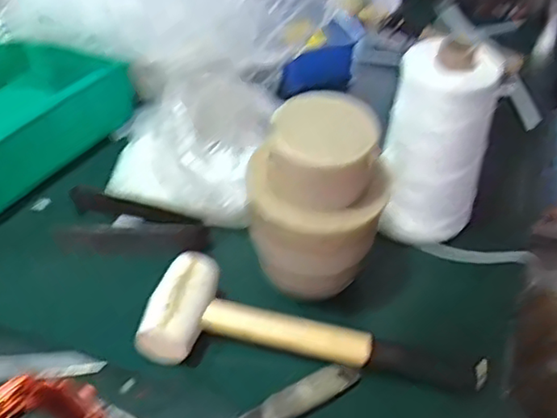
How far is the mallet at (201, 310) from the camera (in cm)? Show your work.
Endpoints: (136, 330), (488, 363)
Real span ≈ 27.8 cm
Apparent span = √((488 − 136)² + (363 − 330)²) = 354 px
Focal length ≈ 650 px
Distance from the camera = focal length × real span / apparent span = 650 × 27.8 / 354 = 51.0 cm
